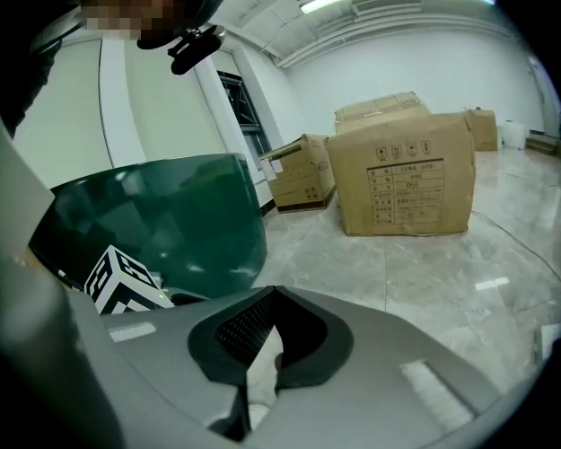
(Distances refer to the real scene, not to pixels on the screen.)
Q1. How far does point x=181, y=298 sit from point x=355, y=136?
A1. I'd say 63 cm.

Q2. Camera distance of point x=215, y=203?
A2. Estimated at 39 cm.

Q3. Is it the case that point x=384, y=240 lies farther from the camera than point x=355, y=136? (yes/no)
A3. yes

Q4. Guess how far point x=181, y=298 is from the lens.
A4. It's about 18 cm away.

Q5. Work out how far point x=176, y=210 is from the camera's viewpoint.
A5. It's 27 cm away.

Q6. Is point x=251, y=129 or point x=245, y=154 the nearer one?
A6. The nearer one is point x=245, y=154.

